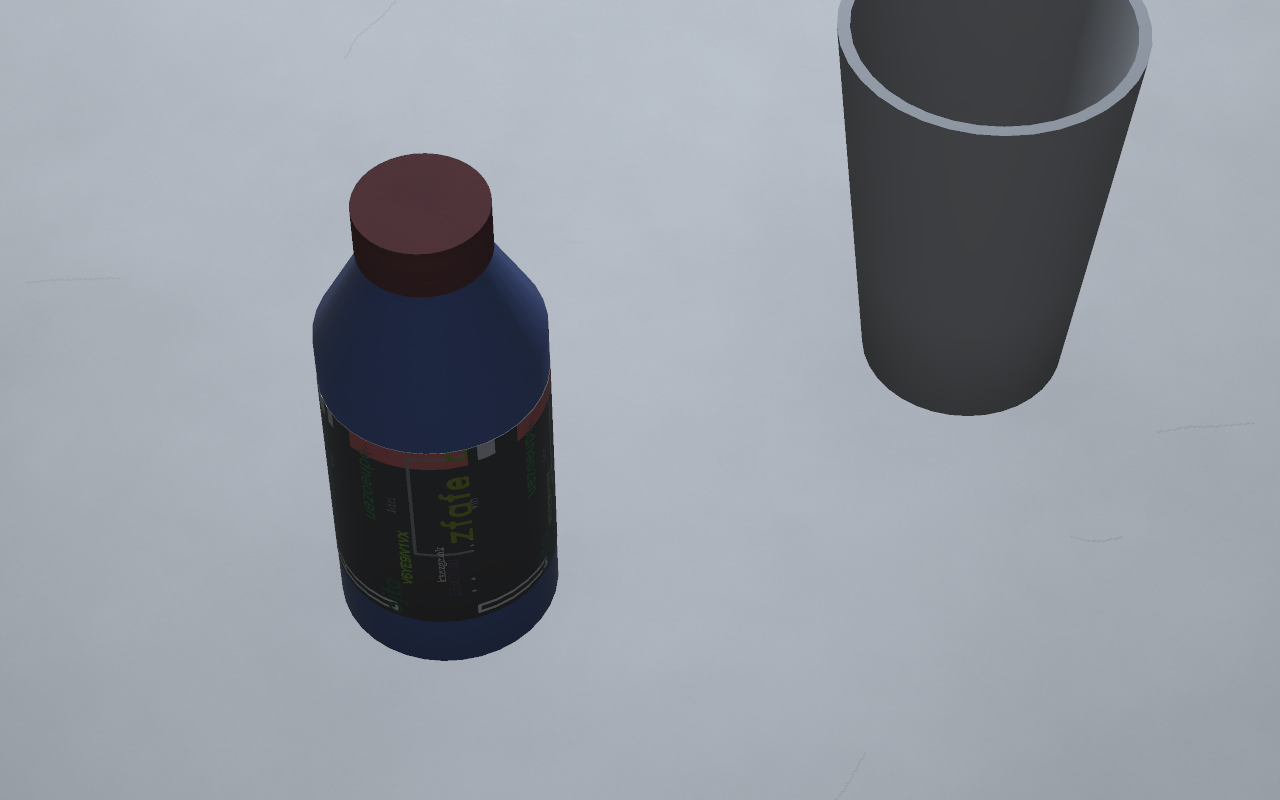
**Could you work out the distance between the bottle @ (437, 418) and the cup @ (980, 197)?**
13.8 centimeters.

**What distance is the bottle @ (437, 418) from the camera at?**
67.5 centimeters.

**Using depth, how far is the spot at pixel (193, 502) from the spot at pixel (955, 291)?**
19.2 centimeters.

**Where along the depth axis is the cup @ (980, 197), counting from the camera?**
71.9 centimeters.

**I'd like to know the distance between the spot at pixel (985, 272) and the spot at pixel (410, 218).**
15.3 centimeters.

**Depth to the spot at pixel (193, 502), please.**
77.1 centimeters.

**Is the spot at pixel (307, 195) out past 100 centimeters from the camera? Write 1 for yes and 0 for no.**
0

